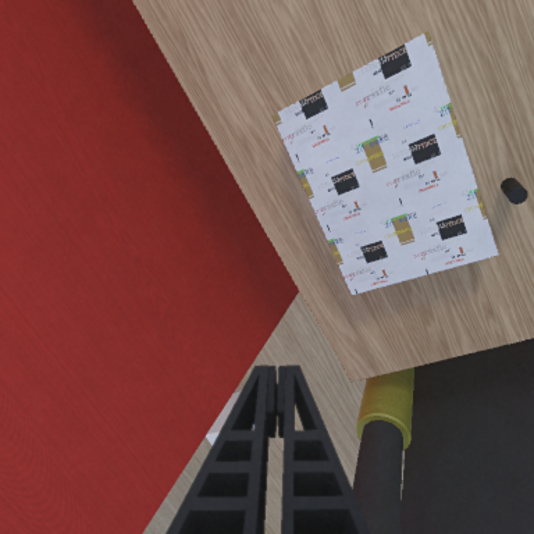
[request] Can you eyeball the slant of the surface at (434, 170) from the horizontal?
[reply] ~0°
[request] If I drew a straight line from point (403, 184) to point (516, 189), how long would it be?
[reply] ~11.4 centimeters
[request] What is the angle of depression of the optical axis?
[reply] ~57°
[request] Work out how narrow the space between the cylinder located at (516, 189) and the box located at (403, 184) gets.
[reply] ~2.5 centimeters
